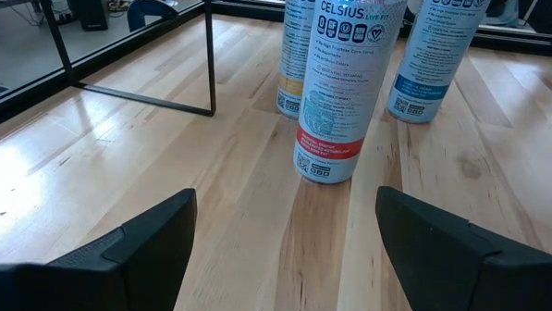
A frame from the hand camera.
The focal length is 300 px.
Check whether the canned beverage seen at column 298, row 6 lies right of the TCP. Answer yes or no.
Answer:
yes
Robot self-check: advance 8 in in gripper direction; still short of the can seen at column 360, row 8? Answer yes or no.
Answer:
no
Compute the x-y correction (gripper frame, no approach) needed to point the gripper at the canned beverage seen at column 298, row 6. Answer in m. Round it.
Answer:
0.03 m to the right, 0.09 m up
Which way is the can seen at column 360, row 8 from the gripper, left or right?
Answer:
right
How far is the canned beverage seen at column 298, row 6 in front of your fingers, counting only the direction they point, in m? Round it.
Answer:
0.21 m
